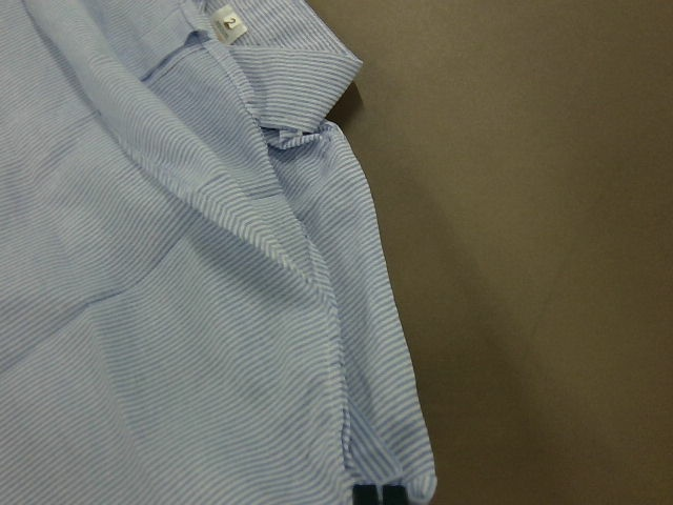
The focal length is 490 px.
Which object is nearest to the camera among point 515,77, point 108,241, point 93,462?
point 93,462

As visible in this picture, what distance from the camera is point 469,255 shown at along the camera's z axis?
0.236 m

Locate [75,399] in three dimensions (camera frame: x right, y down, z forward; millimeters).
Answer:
(-117, 66, 217)

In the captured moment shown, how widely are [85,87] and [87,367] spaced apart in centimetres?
13.9

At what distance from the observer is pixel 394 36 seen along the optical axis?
0.886ft

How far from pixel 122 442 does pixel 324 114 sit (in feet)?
0.565

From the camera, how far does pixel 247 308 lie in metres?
0.208

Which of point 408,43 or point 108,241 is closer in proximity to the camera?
point 108,241

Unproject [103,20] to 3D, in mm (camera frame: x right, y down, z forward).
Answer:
(-128, -126, 264)

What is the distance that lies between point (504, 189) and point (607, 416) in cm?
11.1

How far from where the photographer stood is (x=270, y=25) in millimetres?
253

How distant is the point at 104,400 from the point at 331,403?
111 mm

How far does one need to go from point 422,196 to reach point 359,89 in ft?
0.232

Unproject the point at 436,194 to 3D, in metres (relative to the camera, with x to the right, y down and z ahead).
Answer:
(0.050, -0.029, 0.244)

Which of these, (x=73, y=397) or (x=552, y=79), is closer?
(x=73, y=397)

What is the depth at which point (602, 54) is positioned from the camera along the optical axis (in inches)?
9.85

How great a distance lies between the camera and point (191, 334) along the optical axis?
0.216 metres

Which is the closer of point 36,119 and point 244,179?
point 244,179

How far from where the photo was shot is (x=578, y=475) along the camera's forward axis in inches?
8.10

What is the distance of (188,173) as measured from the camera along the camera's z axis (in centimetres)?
21.5

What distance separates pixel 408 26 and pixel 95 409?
25.0 cm

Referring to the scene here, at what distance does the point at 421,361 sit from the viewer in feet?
0.746

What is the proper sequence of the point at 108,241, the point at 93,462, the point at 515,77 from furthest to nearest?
the point at 515,77
the point at 108,241
the point at 93,462
